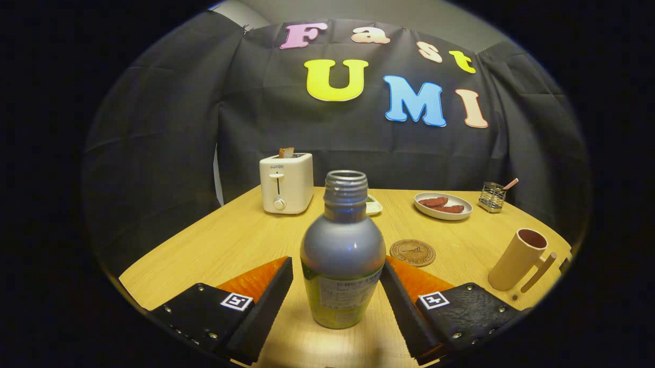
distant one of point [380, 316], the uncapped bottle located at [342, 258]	point [380, 316]
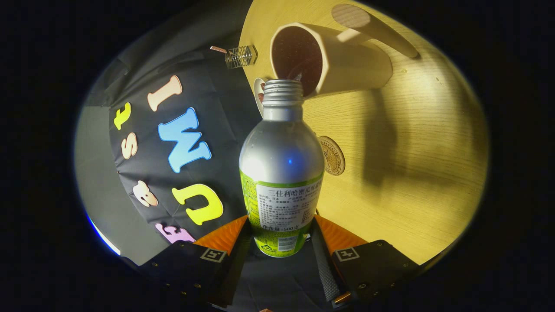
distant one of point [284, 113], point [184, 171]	point [184, 171]
